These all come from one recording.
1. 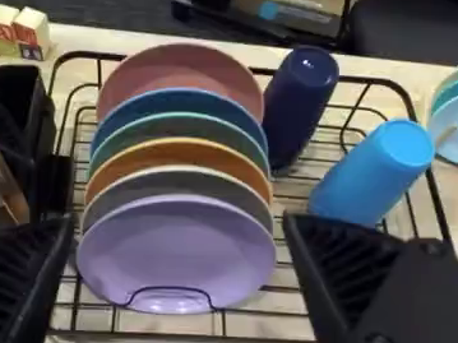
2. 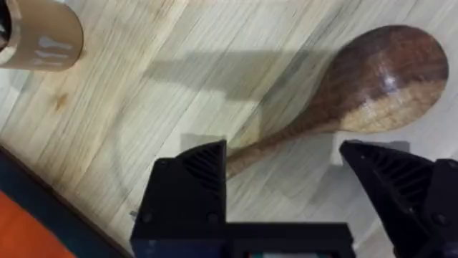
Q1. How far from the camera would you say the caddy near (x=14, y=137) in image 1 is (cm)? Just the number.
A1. 36.9

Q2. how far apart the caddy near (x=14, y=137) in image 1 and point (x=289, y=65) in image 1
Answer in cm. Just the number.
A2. 25.9

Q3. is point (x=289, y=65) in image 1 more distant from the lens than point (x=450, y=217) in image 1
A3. no

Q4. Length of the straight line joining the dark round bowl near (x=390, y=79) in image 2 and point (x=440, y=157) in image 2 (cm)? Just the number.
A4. 7.6

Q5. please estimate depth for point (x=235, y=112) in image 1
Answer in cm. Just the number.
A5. 42.1

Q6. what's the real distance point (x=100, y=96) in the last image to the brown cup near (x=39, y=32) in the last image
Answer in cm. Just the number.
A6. 6.5

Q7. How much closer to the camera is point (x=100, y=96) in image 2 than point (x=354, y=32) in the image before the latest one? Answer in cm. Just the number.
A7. 120.9

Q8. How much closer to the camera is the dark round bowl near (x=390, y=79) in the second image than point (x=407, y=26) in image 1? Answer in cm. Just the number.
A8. 127.1

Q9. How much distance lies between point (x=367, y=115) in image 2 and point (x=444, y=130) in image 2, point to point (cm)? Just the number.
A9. 6.1

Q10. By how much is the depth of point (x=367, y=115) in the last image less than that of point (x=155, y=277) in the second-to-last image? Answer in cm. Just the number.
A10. 24.6

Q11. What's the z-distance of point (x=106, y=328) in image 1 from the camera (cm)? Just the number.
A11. 45.0

